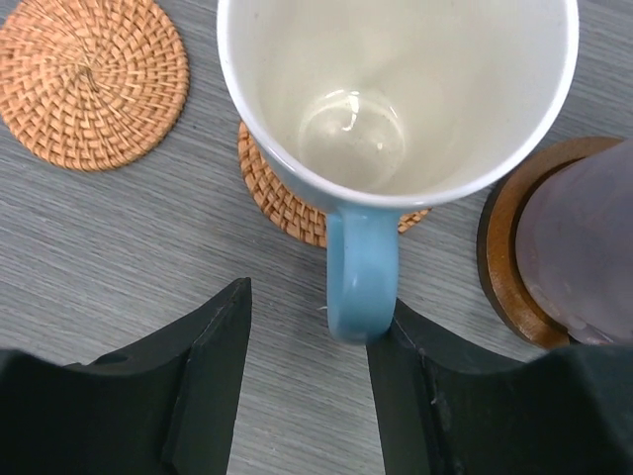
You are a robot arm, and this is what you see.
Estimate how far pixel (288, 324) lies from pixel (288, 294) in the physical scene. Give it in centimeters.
About 1.5 centimeters.
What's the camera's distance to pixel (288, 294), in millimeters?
About 194 millimeters.
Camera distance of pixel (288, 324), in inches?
About 7.6 inches.
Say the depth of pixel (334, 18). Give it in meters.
About 0.130 meters.
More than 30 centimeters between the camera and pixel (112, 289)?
No.
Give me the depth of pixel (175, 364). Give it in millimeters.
About 71 millimeters.
